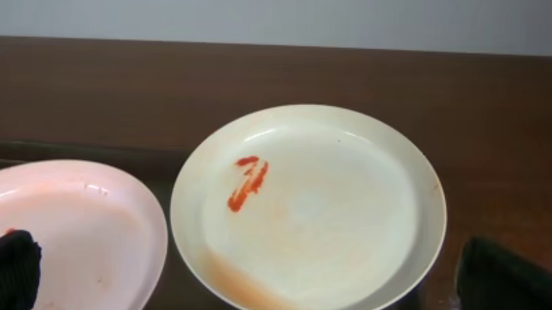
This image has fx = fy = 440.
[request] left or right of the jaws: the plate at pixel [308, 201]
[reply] right
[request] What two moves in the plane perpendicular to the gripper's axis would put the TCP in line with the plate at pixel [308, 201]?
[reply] 48 mm right / 149 mm down
